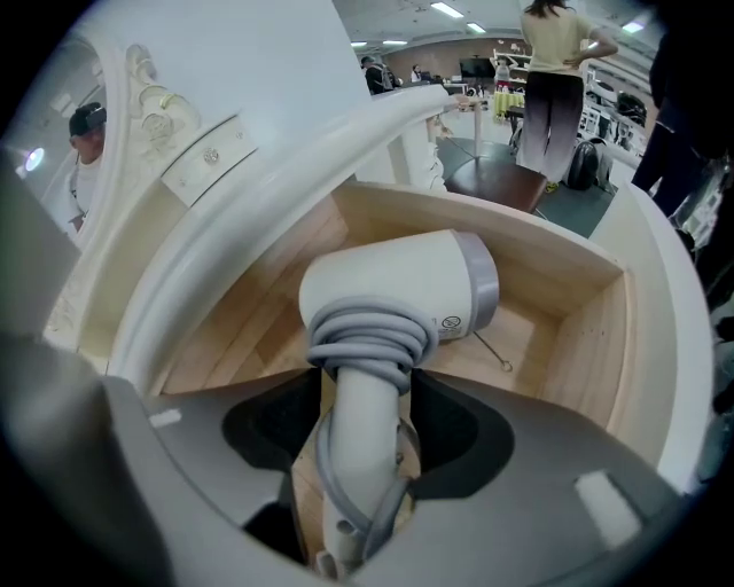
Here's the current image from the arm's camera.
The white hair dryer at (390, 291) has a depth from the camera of 95mm.
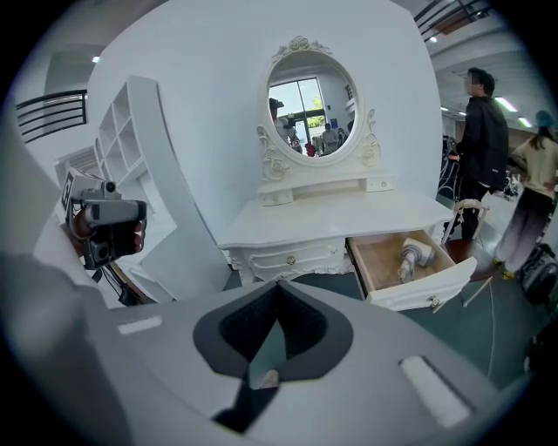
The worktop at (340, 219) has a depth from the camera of 483mm.
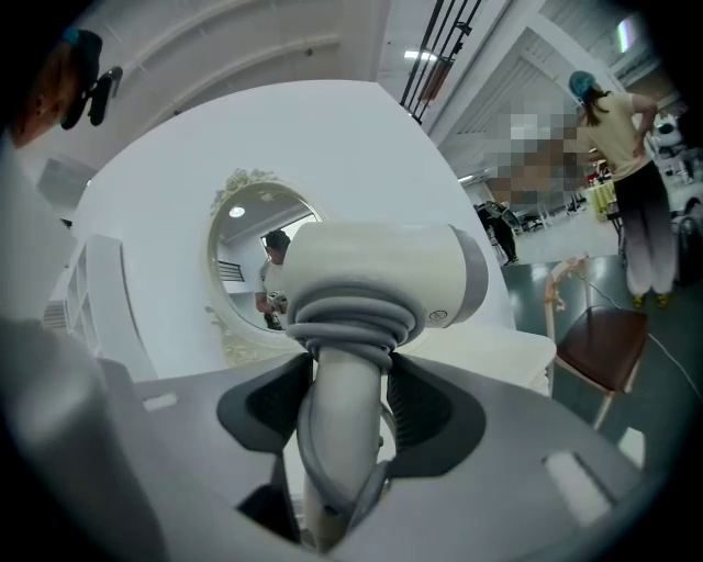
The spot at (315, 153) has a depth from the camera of 588mm.
